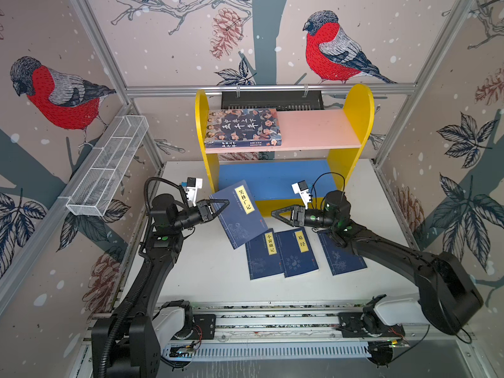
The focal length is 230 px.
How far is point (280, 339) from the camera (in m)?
0.730
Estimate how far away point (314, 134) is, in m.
0.761
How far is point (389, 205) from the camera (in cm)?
106.3
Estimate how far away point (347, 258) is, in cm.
88.3
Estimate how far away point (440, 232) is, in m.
0.839
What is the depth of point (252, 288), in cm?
83.4
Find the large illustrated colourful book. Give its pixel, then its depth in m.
(232, 128), 0.729 m
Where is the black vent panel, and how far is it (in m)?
(304, 101), 0.953 m
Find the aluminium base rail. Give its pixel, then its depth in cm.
(262, 323), 76.1 cm
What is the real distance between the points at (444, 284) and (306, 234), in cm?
50.3
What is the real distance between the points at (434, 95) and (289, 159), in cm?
67.8
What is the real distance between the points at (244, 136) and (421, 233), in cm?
84.0
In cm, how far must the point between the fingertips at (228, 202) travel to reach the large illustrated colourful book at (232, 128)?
23.8
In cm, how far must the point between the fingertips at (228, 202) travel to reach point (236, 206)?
3.2
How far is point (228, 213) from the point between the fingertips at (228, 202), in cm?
3.5
